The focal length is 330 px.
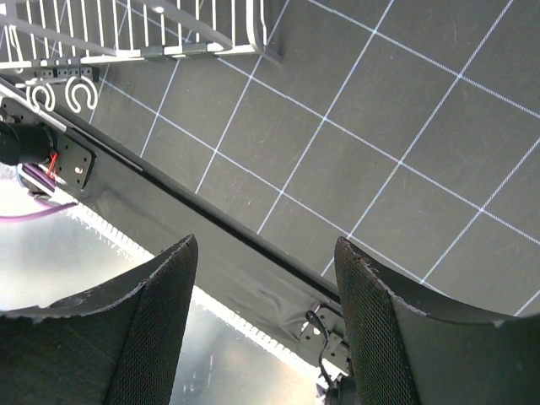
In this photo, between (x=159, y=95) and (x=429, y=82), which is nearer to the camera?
(x=429, y=82)

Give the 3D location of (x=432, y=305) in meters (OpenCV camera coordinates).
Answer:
(0.037, 0.023, 0.074)

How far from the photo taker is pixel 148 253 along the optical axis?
1.713 feet

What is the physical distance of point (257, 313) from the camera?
19.00 inches

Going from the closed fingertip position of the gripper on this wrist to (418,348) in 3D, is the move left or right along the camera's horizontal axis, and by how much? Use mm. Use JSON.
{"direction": "right", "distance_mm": 32}

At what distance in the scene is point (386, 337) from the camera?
8.2 centimetres

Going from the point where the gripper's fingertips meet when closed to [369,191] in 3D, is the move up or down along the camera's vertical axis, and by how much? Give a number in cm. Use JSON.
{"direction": "up", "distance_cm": 3.2}

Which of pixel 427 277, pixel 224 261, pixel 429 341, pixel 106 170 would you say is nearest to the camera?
pixel 429 341

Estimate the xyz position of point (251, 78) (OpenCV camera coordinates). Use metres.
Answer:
(-0.025, -0.158, 0.421)

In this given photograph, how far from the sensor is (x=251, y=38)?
1.064 ft

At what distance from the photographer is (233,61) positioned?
42.4 centimetres

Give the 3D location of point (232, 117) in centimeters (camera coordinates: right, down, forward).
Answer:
(-5.2, -11.3, 44.0)

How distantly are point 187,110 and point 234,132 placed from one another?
0.08m

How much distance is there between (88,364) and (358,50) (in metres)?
0.40

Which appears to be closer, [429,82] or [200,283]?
[429,82]

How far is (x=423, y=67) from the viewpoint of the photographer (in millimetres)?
361

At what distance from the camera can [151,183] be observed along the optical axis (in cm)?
49.6

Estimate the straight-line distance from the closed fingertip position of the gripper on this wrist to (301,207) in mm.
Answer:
289

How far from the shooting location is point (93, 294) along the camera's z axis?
8.1 centimetres

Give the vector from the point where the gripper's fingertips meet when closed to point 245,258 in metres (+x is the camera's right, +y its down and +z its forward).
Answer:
(-0.034, 0.062, 0.323)

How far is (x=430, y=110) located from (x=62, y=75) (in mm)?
470

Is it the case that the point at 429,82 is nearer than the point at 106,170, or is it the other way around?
the point at 429,82

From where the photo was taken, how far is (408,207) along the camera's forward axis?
395mm

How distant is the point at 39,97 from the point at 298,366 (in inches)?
22.00

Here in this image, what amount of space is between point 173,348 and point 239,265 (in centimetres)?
36.7

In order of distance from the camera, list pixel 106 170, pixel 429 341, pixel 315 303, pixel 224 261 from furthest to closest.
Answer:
1. pixel 106 170
2. pixel 224 261
3. pixel 315 303
4. pixel 429 341

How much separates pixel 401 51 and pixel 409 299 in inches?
14.23
